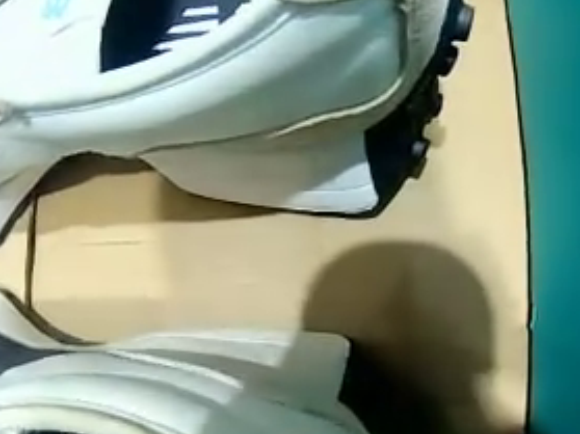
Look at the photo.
Looking through the camera, the surface at (x=373, y=366) is about 15 cm away.
Straight-line distance, the surface at (x=373, y=366) to the surface at (x=277, y=138): 9 cm.
The camera depth at the surface at (x=562, y=268) is 12 cm.
The surface at (x=333, y=183) sits 14 cm from the camera.
A string stretched from the surface at (x=354, y=356) to the surface at (x=144, y=140) would measure 10 cm.
Measured from the camera, the closer of the surface at (x=144, y=140) and the surface at (x=354, y=356) is the surface at (x=144, y=140).
The surface at (x=329, y=275) lies at roughly 16 cm from the camera.
